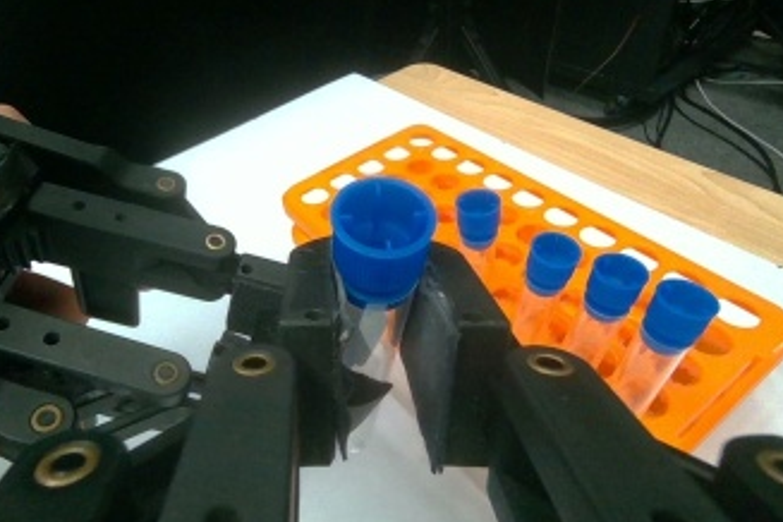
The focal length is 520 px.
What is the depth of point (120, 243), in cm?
12.4
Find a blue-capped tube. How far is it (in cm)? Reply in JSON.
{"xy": [681, 310], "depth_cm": 14.5}
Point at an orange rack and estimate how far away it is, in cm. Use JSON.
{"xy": [748, 338], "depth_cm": 21.5}
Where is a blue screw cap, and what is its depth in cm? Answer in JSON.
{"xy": [381, 209], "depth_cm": 7.1}
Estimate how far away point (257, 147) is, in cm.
47.4
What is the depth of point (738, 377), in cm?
20.5
